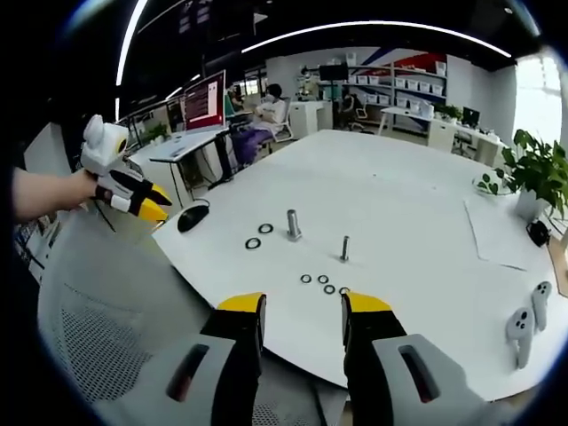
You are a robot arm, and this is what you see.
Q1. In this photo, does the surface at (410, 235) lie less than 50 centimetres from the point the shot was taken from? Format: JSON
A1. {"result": true}

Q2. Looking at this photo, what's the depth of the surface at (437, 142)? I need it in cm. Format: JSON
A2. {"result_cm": 226.5}

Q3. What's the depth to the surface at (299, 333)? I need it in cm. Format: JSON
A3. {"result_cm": 23.5}

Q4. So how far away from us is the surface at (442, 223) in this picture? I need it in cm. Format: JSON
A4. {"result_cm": 37.1}

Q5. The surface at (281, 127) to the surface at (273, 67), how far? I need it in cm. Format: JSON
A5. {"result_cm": 434.0}

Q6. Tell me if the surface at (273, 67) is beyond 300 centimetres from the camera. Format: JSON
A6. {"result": true}

